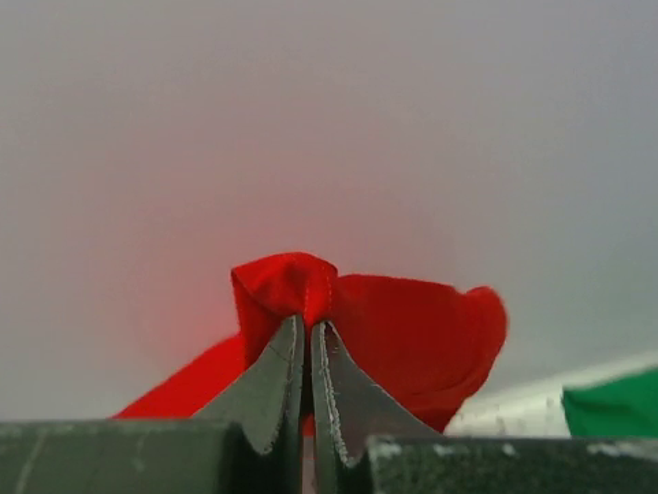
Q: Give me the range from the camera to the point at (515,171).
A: 22.3 inches
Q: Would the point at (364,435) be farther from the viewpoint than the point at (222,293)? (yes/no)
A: No
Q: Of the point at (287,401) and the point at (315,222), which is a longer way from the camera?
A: The point at (315,222)
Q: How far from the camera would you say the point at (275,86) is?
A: 20.4 inches
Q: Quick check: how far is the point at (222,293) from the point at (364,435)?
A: 23.6 inches
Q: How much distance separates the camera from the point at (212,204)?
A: 23.2 inches
